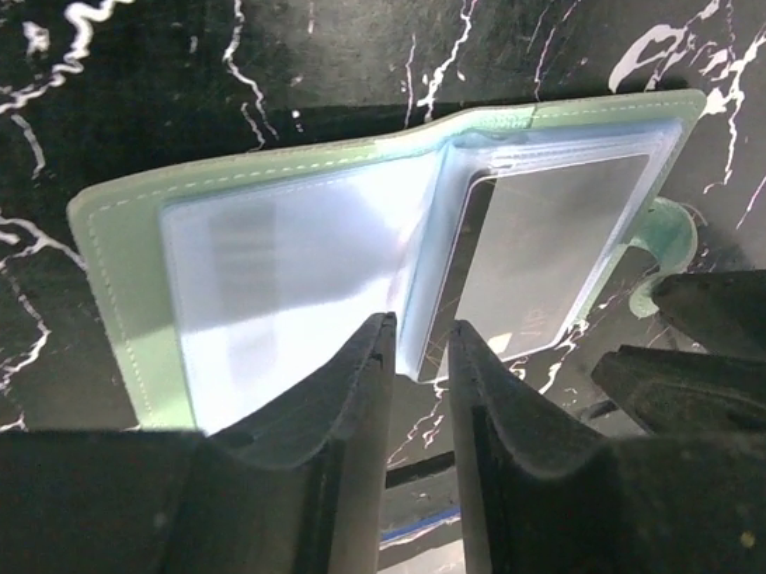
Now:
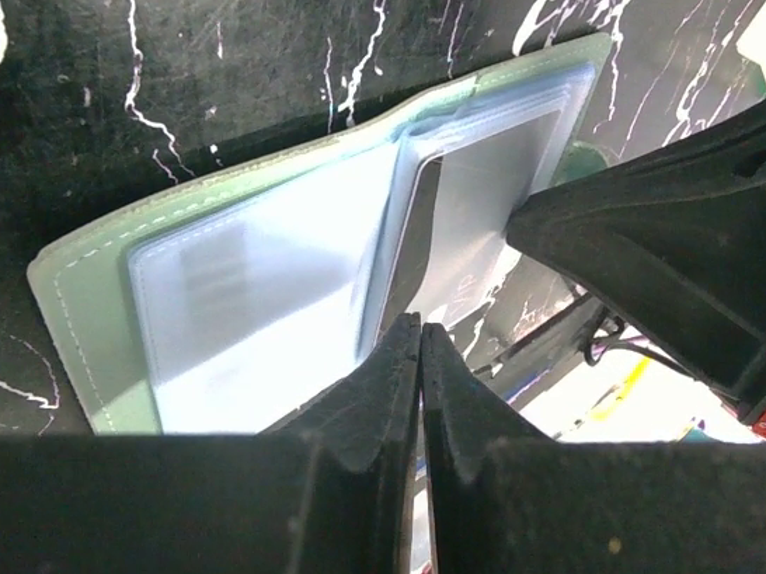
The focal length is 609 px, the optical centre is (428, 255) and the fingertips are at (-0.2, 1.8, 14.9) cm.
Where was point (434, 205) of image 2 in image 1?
[482, 225]
